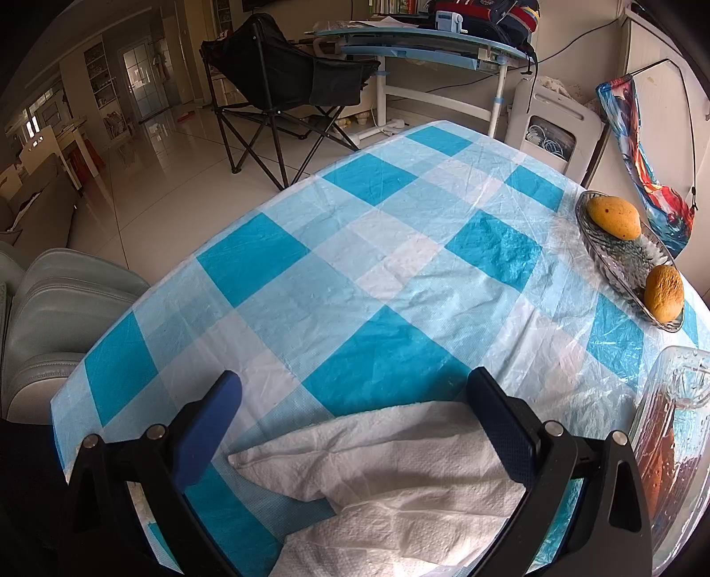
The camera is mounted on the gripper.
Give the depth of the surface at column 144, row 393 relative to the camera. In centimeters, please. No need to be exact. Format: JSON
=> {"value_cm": 10}
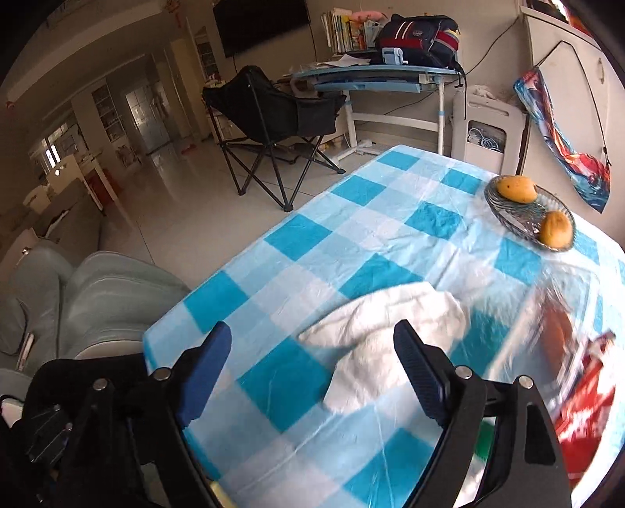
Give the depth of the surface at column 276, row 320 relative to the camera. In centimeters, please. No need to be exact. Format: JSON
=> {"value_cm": 19}
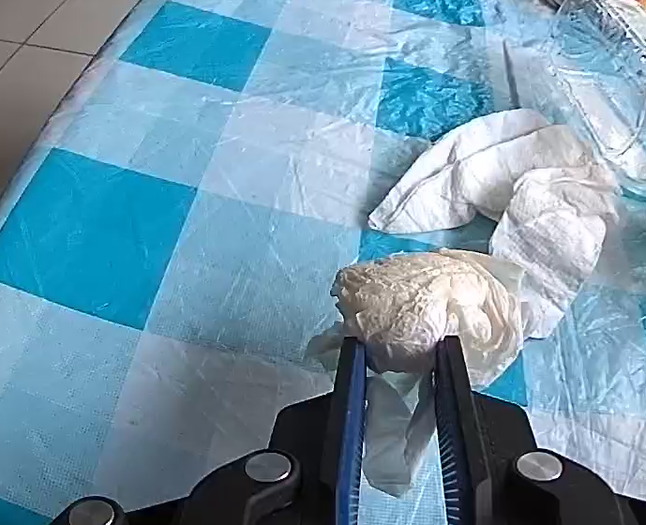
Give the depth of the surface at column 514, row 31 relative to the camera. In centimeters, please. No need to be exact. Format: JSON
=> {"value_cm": 31}
